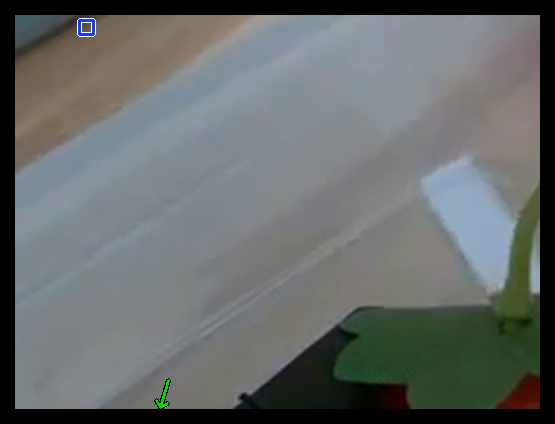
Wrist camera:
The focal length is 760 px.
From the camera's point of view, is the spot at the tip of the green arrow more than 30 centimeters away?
nope

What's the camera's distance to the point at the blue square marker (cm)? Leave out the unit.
16.1

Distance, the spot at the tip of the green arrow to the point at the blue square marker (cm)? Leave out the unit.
7.6

